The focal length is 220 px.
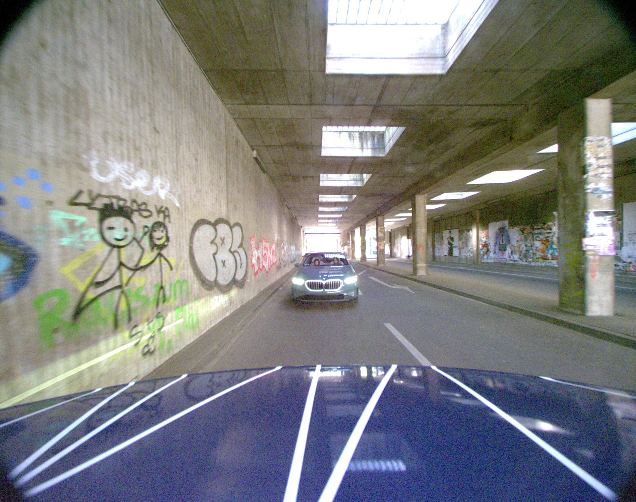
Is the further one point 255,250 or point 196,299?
point 255,250

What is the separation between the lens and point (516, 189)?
1299 cm

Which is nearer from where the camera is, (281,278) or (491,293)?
(491,293)

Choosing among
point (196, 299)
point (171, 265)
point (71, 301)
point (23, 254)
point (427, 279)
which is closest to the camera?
point (23, 254)

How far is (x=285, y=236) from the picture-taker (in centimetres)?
1507

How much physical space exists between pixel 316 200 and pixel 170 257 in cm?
1204

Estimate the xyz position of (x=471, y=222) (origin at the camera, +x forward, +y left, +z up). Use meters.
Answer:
(19.32, -13.21, 2.63)

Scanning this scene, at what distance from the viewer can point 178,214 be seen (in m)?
3.48

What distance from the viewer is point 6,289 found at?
1.53 metres

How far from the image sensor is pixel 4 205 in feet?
5.05

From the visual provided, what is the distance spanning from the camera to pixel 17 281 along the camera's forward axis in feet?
5.18

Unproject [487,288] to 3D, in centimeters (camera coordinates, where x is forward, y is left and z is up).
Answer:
(865, -650, -136)

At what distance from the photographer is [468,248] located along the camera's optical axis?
19808 millimetres

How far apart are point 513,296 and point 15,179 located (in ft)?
32.2

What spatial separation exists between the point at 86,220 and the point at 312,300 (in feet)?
14.3

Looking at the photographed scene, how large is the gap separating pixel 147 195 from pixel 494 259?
68.4ft

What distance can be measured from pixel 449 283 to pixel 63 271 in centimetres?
1085

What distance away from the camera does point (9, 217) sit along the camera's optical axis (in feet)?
5.09

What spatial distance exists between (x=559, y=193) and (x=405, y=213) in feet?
54.4

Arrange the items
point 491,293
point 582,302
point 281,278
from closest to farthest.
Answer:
point 582,302
point 491,293
point 281,278

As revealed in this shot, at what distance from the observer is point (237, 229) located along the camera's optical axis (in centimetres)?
595

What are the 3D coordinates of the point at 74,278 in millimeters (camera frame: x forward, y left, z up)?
(1959, 2148, -219)
